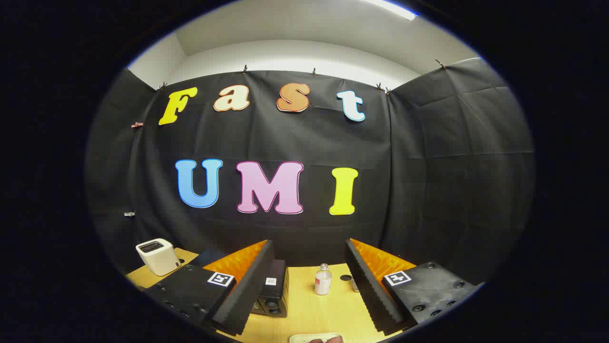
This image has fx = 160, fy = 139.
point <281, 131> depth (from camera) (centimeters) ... 81
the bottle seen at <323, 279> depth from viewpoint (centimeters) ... 42
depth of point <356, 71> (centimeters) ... 96
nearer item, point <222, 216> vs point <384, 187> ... point <222, 216>
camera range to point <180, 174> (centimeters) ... 69
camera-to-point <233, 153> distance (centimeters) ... 76
